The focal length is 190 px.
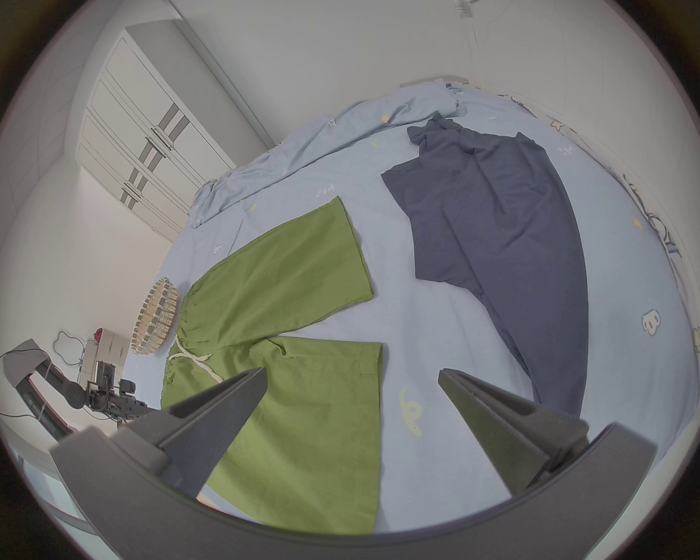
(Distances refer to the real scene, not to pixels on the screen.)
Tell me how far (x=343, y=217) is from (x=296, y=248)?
0.105 meters

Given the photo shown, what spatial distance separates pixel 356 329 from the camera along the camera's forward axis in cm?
23.2

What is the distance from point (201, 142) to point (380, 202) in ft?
4.570

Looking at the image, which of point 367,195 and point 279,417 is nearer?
point 279,417

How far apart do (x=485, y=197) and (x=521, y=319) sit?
0.198 metres

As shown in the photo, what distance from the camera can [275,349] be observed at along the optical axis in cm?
25.2

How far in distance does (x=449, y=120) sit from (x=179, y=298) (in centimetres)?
98.2

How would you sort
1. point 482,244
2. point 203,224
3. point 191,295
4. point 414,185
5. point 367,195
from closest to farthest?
point 482,244 < point 414,185 < point 367,195 < point 191,295 < point 203,224

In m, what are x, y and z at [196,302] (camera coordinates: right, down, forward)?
(-0.388, 0.056, 0.396)

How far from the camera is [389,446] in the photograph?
15.2 cm

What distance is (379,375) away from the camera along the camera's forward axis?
190mm

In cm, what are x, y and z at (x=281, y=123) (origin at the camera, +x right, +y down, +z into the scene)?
(-55.8, -128.4, 121.9)

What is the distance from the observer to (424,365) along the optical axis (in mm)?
181

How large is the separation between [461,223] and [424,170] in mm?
159

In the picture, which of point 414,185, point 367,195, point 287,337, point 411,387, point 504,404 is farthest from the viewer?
point 367,195

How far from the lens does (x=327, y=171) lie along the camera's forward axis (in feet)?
1.593

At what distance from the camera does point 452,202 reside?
0.848 ft

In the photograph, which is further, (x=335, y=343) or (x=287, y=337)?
(x=287, y=337)

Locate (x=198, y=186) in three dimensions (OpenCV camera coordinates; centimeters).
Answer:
(-120.0, -74.6, 115.0)

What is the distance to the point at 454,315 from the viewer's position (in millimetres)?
194

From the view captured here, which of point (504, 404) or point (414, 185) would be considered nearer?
point (504, 404)

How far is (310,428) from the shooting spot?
0.182m

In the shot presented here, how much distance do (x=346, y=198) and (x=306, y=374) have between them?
0.339m
